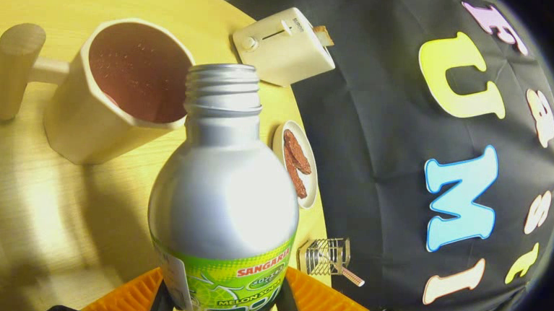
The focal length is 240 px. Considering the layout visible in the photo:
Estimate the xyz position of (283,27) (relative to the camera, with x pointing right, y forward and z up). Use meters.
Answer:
(0.027, 0.393, 0.280)

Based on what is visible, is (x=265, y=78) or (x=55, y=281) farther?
(x=265, y=78)

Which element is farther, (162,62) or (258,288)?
(162,62)

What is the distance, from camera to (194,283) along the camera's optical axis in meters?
0.077

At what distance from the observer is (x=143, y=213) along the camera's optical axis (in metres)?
0.197

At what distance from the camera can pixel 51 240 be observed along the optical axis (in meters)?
0.112

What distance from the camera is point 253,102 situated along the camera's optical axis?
0.084 m

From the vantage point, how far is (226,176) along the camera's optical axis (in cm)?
7.6

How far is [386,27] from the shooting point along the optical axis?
0.629 m

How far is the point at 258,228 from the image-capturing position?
7.7cm

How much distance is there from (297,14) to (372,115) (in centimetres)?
41.3

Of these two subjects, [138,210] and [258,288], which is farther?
[138,210]

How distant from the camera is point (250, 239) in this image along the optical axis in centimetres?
7.5

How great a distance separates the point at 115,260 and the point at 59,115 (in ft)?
0.497

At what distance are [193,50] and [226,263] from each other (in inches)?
15.43

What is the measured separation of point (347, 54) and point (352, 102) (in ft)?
0.626

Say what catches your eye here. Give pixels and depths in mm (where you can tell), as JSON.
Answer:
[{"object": "uncapped bottle", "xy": [223, 194], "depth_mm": 73}, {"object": "cup", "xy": [118, 94]}]

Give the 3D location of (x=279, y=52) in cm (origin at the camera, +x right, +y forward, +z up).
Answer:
(1.4, 41.6, 22.7)
